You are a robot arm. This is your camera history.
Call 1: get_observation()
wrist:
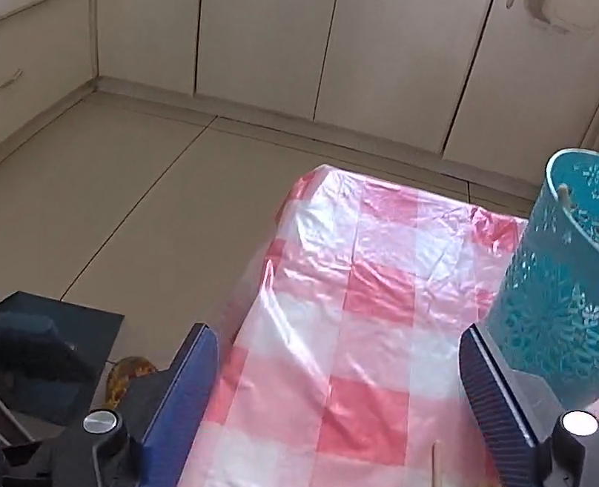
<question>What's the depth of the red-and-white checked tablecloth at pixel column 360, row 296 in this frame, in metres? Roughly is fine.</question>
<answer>0.35 m.</answer>
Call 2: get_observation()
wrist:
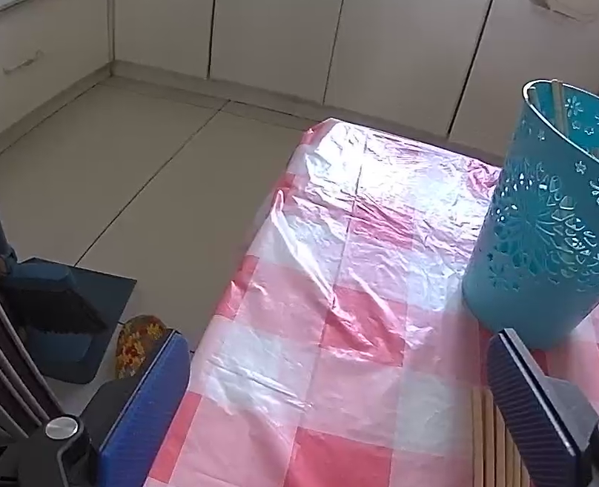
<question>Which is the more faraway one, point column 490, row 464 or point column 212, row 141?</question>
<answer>Point column 212, row 141.</answer>
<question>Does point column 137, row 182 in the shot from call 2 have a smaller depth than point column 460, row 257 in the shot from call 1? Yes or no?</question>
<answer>No.</answer>
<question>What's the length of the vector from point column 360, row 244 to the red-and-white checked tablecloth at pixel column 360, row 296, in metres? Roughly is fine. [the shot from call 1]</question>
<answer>0.06 m.</answer>
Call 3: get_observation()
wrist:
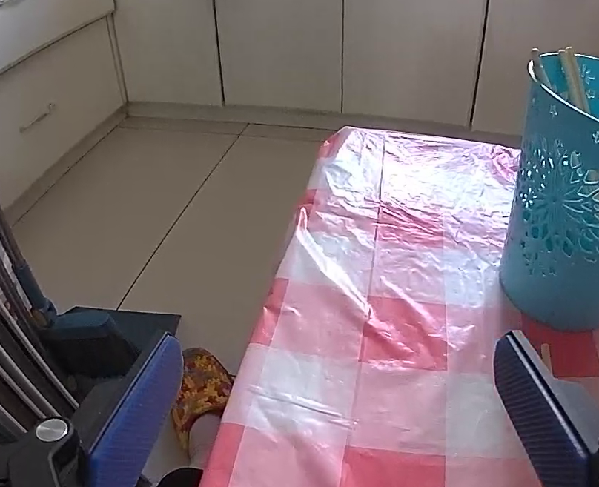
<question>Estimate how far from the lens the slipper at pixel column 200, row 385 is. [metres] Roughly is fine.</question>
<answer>0.65 m.</answer>
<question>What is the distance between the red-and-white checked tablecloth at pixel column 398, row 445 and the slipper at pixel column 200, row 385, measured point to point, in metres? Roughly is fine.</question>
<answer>0.48 m.</answer>
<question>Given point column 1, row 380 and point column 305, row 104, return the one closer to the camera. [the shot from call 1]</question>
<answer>Point column 1, row 380.</answer>
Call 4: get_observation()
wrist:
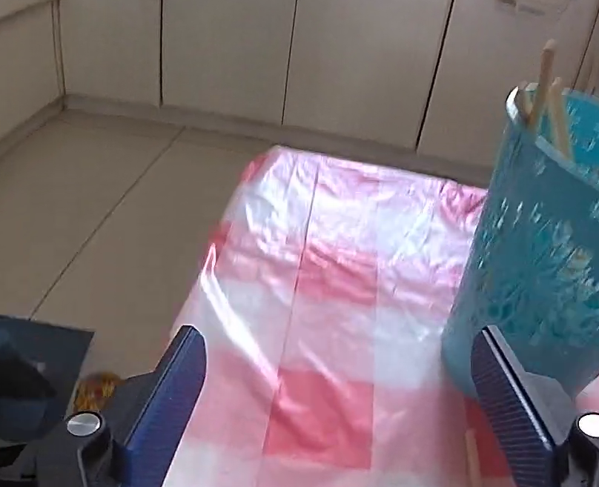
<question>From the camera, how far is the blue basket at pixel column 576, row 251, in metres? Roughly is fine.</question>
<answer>0.16 m.</answer>
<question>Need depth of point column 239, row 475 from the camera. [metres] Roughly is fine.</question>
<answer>0.20 m.</answer>
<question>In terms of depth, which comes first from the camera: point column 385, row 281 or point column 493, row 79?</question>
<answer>Point column 385, row 281.</answer>
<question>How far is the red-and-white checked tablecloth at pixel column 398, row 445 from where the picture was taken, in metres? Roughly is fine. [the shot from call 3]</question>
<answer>0.23 m.</answer>
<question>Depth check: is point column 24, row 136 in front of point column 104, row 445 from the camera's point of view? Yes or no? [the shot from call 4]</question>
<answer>No.</answer>
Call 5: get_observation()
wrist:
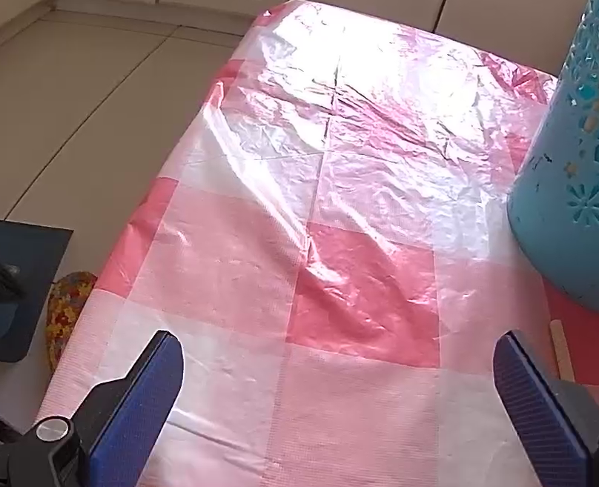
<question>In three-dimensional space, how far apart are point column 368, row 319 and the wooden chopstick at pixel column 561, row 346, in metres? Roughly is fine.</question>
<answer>0.09 m.</answer>
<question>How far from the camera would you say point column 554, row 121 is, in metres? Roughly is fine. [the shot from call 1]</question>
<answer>1.04 m.</answer>
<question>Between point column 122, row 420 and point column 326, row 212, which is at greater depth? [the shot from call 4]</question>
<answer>Point column 326, row 212.</answer>
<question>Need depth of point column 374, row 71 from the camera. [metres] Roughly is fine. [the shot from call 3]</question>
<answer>1.17 m.</answer>
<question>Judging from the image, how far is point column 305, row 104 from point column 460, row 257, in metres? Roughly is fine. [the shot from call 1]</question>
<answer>0.94 m.</answer>
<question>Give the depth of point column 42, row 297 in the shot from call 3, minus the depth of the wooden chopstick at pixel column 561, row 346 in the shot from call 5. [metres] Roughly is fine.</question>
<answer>0.38 m.</answer>
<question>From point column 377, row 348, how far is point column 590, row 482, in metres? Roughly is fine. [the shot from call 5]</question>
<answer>0.10 m.</answer>
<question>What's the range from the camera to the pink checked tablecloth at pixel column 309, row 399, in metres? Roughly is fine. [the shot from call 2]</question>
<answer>0.25 m.</answer>
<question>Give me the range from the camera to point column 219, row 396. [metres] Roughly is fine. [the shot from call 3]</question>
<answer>0.63 m.</answer>
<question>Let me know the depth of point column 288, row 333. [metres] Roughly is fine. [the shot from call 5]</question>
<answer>0.15 m.</answer>
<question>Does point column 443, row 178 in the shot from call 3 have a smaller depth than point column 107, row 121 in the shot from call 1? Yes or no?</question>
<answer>Yes.</answer>
